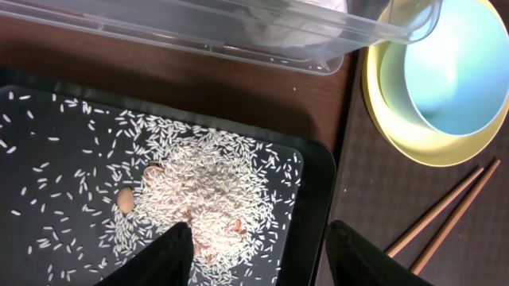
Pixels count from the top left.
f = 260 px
gripper tip distance to the black tray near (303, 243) (centimetres):
15.5
the light blue bowl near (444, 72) L/R of the jaws:
right
the light blue bowl distance along gripper axis (centimetres):
20.8
